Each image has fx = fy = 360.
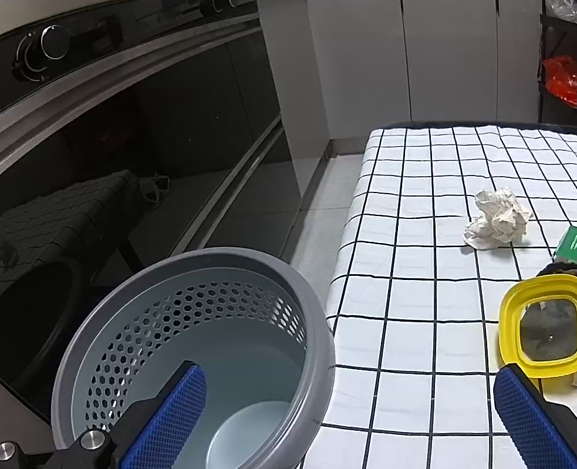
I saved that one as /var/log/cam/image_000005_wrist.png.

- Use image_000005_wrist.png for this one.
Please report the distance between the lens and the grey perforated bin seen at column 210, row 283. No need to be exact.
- 379mm
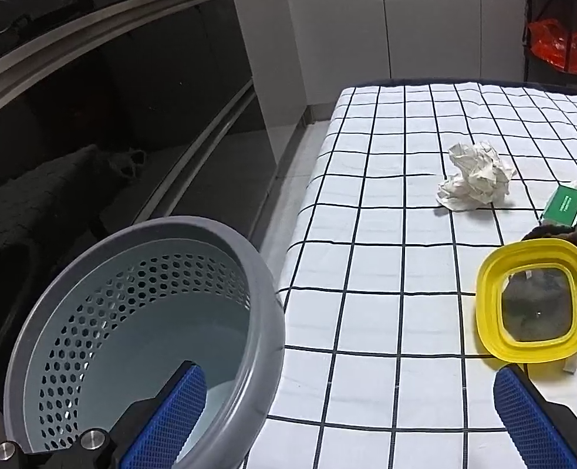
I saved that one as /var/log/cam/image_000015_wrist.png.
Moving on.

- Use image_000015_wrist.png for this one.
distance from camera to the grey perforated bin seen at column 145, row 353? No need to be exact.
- 387mm
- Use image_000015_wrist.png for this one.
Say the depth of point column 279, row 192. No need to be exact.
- 1126mm
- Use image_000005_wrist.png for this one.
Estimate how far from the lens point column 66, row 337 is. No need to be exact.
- 329mm
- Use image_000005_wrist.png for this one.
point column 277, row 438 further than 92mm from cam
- yes
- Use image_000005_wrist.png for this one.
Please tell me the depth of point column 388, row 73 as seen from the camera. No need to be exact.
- 1265mm
